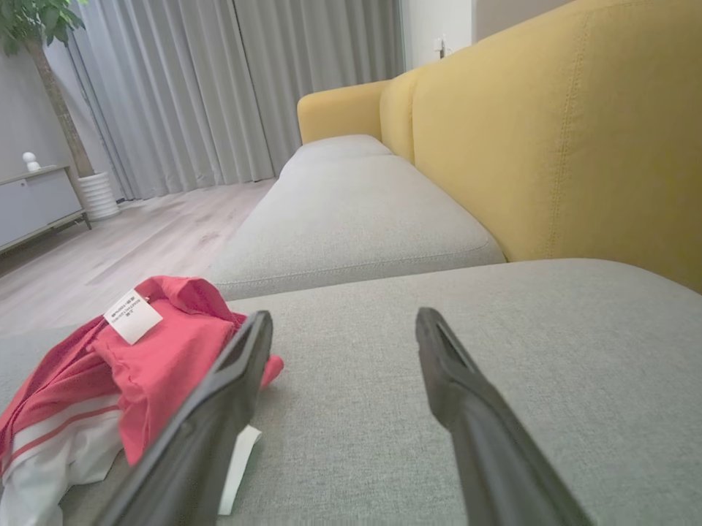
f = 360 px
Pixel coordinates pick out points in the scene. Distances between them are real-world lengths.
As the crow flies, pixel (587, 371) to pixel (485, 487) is 25.8 centimetres.
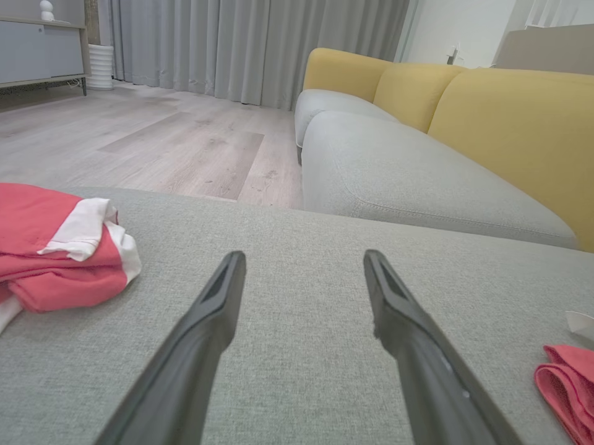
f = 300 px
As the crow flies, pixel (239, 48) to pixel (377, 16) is 147.5 centimetres.
